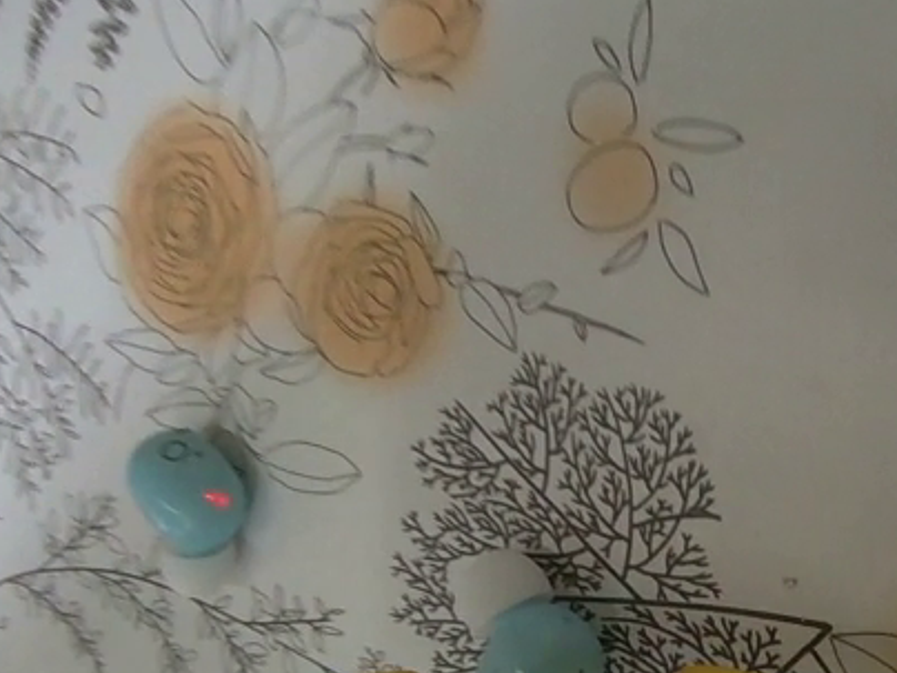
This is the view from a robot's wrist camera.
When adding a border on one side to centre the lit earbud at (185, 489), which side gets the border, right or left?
left
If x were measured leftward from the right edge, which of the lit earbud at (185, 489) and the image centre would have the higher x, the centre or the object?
the object
